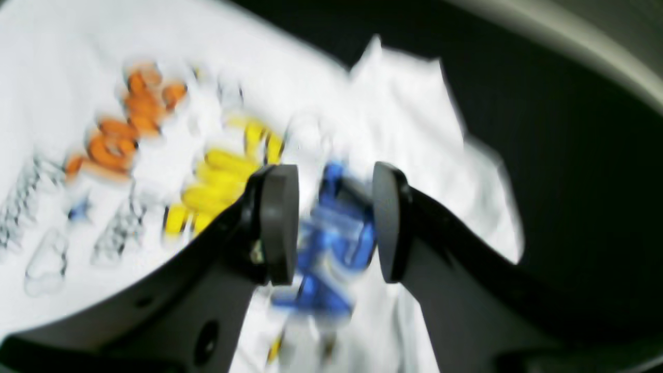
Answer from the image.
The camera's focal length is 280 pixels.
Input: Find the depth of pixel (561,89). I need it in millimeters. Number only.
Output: 426
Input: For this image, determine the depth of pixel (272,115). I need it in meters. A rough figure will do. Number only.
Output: 0.31
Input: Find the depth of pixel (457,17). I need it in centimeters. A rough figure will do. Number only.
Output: 42
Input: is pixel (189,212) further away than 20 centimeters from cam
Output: Yes.
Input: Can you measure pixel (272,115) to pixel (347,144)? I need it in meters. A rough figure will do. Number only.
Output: 0.09
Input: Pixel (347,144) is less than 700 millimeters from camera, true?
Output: Yes.
